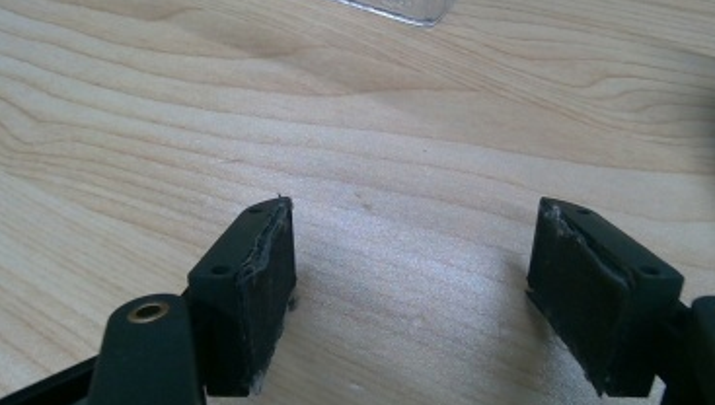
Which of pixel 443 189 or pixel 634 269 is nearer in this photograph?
pixel 634 269

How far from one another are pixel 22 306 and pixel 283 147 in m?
0.077

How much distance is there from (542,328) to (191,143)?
111 mm

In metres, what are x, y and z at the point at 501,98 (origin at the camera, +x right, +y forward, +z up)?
(0.047, 0.136, 0.034)

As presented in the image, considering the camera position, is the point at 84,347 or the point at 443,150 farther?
the point at 443,150

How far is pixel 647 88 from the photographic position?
13.6cm

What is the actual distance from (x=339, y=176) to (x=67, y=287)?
7.5 centimetres

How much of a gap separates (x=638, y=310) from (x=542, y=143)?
0.240 ft

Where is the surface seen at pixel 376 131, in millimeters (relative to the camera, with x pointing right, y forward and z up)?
(6, 130, 22)

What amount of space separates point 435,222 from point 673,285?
0.059 meters

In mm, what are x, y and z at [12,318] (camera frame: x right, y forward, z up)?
(-83, 105, -28)

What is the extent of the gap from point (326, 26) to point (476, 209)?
0.090 m

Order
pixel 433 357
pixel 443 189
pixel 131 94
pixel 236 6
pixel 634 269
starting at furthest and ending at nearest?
pixel 236 6 → pixel 131 94 → pixel 443 189 → pixel 433 357 → pixel 634 269

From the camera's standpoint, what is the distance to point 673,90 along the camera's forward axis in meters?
0.135

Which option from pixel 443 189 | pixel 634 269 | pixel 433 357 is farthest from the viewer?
pixel 443 189

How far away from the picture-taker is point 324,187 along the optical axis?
12.1cm

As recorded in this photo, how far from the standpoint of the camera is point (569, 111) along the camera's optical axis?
0.433 feet

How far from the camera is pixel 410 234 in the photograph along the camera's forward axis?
0.112 meters

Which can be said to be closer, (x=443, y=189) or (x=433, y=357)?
(x=433, y=357)

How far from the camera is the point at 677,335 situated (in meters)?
0.060

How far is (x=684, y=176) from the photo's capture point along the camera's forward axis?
118 millimetres

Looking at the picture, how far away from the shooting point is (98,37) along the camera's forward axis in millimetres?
158

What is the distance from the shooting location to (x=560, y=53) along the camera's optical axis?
145mm
